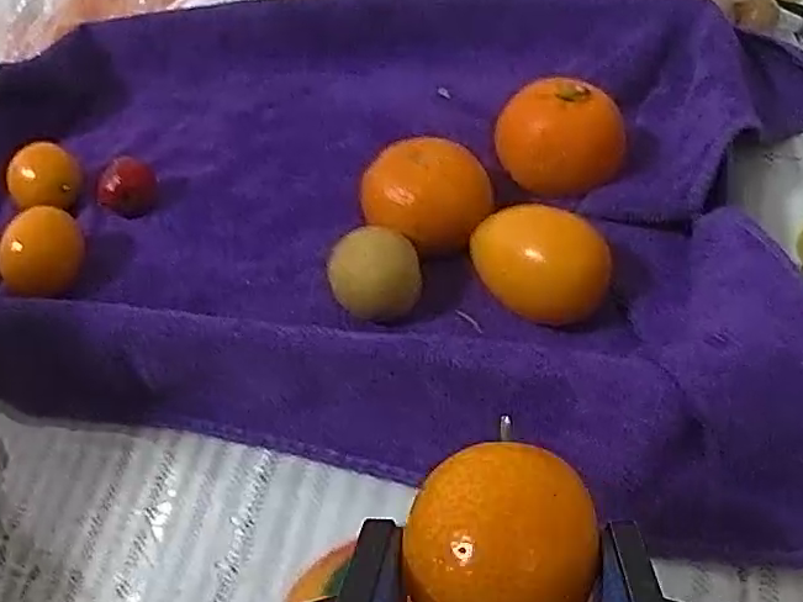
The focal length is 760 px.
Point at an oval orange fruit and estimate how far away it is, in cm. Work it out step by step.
Pixel: (501, 537)
Edges: (402, 545), (598, 545)
Size in the image = 598 − 402 = 196 px
Physical size ≈ 2.8 cm
Depth = focal length × physical size ÷ size in the image = 760 × 2.8 ÷ 196 = 10.9 cm
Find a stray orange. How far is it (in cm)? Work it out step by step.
Pixel: (556, 136)
Edges: (494, 137), (625, 137)
Size in the image = 625 − 494 = 131 px
Physical size ≈ 4.2 cm
Depth = focal length × physical size ÷ size in the image = 760 × 4.2 ÷ 131 = 24.4 cm
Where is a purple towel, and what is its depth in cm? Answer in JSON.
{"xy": [714, 415], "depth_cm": 15.3}
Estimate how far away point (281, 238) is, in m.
0.25
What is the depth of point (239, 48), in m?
0.33
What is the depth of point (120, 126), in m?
0.32
